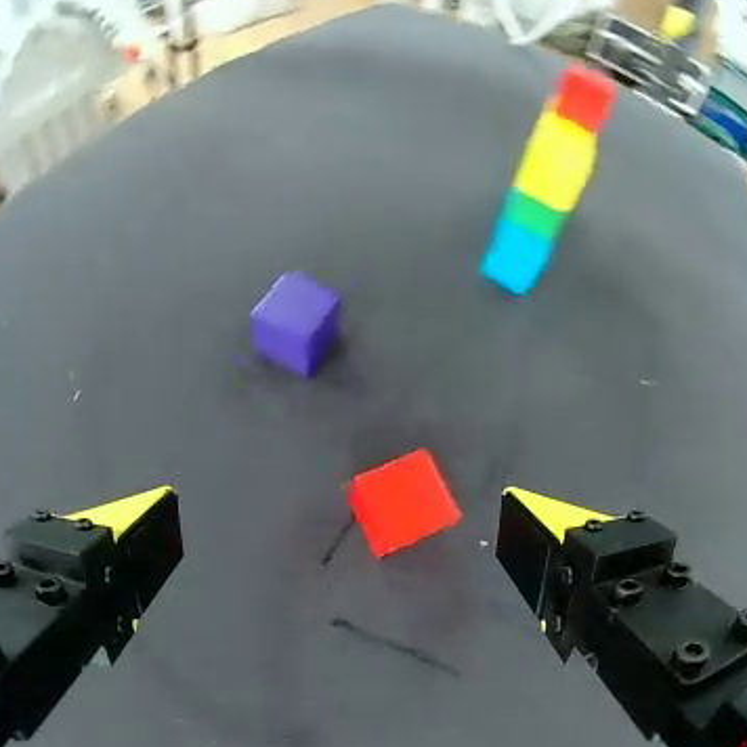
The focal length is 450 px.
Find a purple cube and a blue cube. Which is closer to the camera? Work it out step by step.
Purple cube: pixel (292, 322), depth ≈ 18.6 cm
Blue cube: pixel (517, 259), depth ≈ 23.8 cm
Compare the depths: 18.6 < 23.8
Closer to the camera: purple cube
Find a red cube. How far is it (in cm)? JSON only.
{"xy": [399, 500], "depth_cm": 14.8}
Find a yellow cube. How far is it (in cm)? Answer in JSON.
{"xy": [559, 156], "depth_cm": 19.0}
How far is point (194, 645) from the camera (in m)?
0.134
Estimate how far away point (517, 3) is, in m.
2.851
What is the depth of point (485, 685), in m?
0.133
